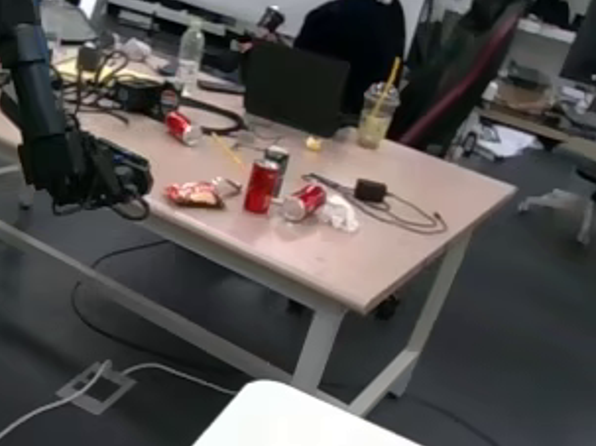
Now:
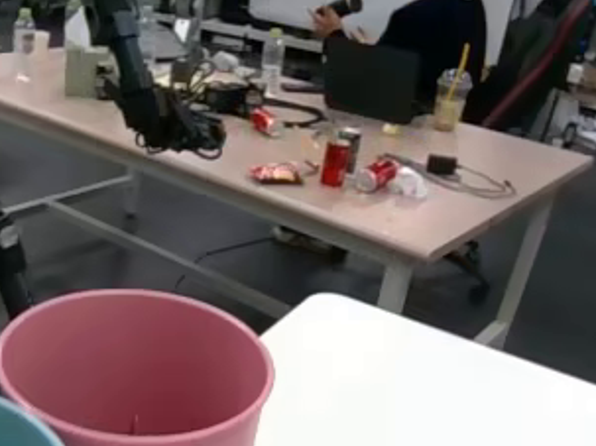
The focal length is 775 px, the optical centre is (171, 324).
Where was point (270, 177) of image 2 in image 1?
[188, 199]
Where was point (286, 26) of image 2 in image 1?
[197, 8]
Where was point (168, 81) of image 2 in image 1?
[74, 70]
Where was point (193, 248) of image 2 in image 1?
[93, 247]
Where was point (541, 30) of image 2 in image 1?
[463, 44]
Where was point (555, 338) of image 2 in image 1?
[459, 361]
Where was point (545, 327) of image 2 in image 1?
[450, 348]
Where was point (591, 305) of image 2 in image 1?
[492, 326]
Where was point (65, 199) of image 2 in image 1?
out of view
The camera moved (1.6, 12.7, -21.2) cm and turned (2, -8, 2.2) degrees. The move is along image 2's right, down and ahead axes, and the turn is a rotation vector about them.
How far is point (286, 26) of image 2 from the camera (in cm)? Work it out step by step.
Same point in image 1: (197, 8)
Lens distortion: small
Corrected for the turn = (197, 8) rotated by (-2, 8, -2.2) degrees = (294, 32)
Shift in x = 294 - 286 = 8 px, too small to triangulate
Depth ~ 642.0 cm
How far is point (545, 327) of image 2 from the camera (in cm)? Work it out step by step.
Same point in image 1: (450, 348)
Lens distortion: small
Corrected for the turn = (450, 348) rotated by (-2, 8, -2.2) degrees = (581, 364)
Shift in y = 364 - 327 = 37 px
Pixels from centre = 364 - 324 = 40 px
Depth = (focal length * move down - pixels from centre * move ahead) / shift = (775 * 12.7 - 40 * (-21.2)) / 37 = (9842.5 - (-848)) / 37 = 10690.5 / 37 = 288.9 cm
